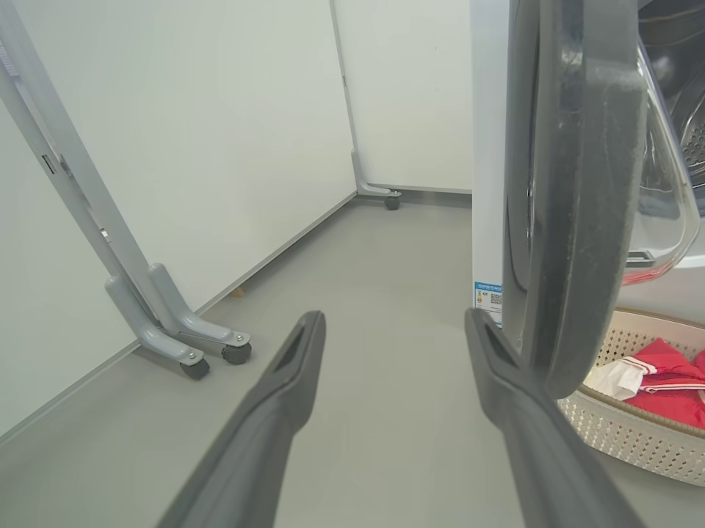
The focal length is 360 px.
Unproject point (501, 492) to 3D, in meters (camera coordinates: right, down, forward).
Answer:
(0.208, 0.321, 0.465)

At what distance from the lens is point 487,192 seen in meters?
0.59

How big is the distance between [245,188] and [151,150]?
253mm

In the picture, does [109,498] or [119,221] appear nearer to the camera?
[109,498]

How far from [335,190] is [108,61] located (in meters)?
0.72

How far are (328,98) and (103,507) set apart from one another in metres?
1.14

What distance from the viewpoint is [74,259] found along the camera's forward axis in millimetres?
754

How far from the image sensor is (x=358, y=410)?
595mm

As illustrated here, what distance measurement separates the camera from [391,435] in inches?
21.72

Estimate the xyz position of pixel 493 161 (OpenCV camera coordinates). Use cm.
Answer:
(22.4, -16.2, 55.1)

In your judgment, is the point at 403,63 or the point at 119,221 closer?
the point at 119,221

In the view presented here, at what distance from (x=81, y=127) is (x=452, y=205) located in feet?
3.29

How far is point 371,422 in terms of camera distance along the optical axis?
22.61 inches

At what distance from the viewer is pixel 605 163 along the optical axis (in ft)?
0.42

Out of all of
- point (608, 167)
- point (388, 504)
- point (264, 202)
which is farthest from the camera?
point (264, 202)

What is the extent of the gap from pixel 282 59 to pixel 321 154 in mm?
292

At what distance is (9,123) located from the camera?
643mm

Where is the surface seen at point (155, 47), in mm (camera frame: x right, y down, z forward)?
(-401, -444, 777)

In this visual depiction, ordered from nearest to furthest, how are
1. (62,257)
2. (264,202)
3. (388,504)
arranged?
(388,504) < (62,257) < (264,202)

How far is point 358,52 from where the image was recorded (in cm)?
114.9

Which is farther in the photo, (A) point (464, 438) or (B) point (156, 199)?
(B) point (156, 199)

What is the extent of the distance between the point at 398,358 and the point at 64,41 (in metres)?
0.82

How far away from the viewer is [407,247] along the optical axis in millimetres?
1016
